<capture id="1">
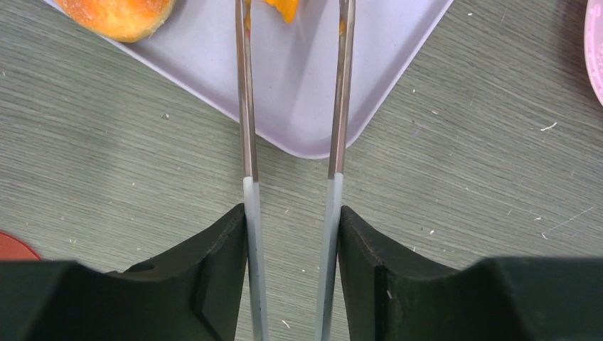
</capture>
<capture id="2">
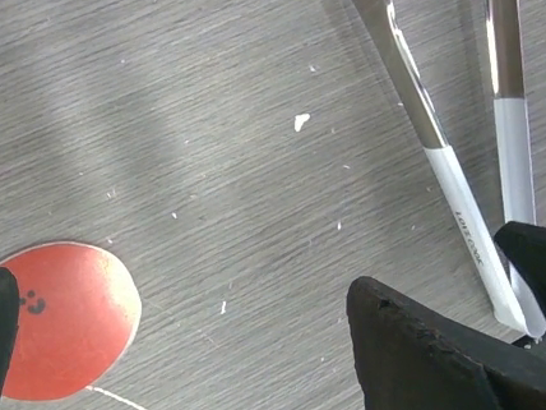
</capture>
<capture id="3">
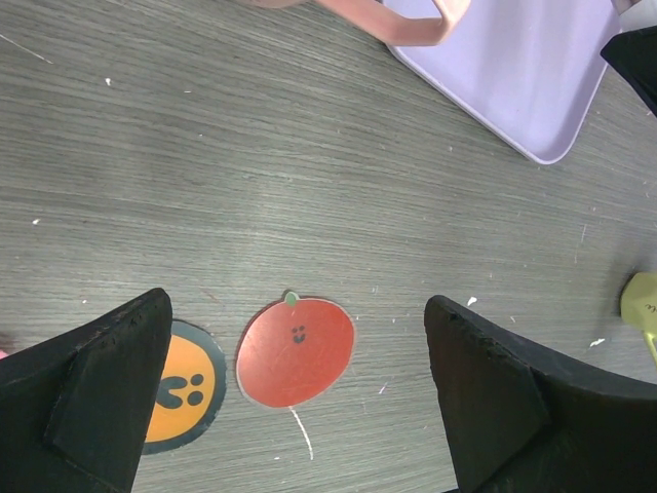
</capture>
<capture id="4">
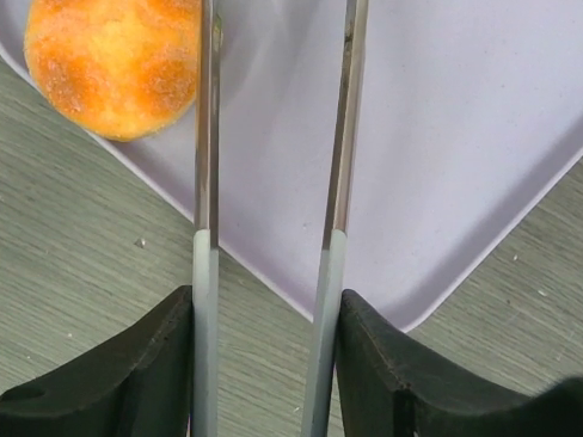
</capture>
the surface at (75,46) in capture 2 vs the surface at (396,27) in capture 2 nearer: the surface at (75,46) in capture 2
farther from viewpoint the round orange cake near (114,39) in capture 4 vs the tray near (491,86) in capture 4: the tray
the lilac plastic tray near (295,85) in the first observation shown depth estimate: 19.6 cm
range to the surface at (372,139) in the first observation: 21.3 cm
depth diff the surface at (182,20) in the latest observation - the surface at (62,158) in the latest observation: -3.7 cm
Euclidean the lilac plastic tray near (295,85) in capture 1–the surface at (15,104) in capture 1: 17.4 cm
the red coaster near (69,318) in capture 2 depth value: 25.8 cm
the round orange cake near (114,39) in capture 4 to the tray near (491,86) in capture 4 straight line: 14.9 cm
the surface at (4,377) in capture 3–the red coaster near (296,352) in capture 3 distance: 22.8 cm
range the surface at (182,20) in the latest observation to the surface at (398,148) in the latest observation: 10.0 cm
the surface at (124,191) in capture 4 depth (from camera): 21.3 cm
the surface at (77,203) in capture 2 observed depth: 25.3 cm
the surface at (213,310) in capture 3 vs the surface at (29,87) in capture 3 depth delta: 7.2 cm
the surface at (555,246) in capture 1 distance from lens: 24.9 cm
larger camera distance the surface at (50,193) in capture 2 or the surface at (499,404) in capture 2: the surface at (50,193) in capture 2
